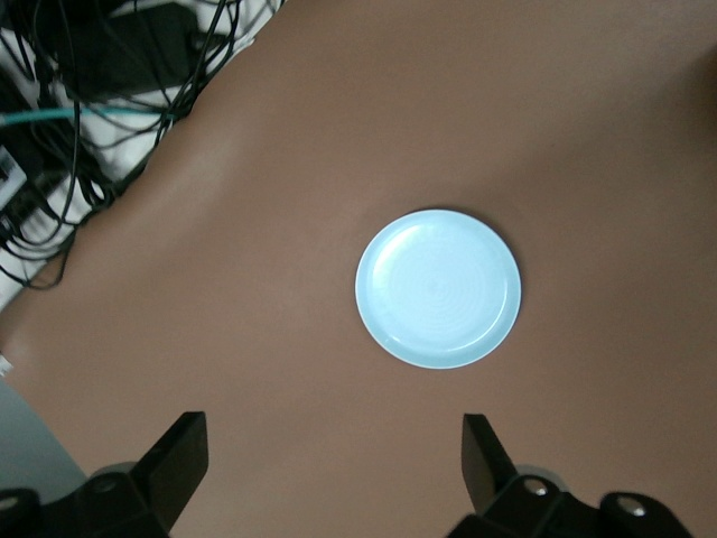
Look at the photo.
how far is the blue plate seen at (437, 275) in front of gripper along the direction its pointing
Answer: Roughly 13.3 in.
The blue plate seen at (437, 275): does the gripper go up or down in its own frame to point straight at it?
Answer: Move the gripper up.
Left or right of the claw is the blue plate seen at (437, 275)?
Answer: Right, I think.
